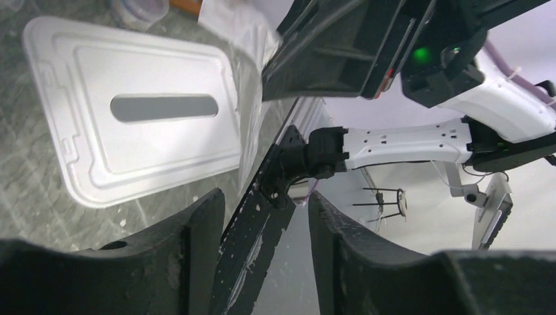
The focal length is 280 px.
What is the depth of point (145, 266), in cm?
6.4
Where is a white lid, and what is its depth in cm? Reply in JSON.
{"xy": [126, 159], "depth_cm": 33.5}
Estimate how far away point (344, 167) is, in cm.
49.1
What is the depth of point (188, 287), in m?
0.10
